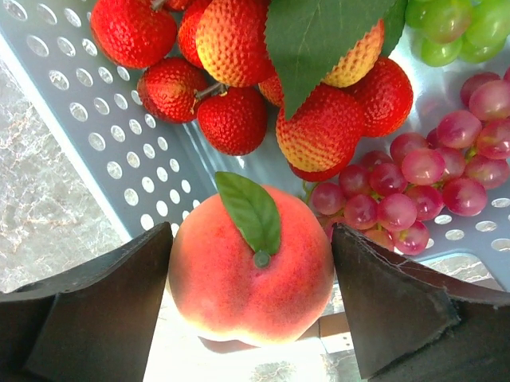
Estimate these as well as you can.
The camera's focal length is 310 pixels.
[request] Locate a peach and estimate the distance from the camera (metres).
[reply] (240, 295), 0.112 m
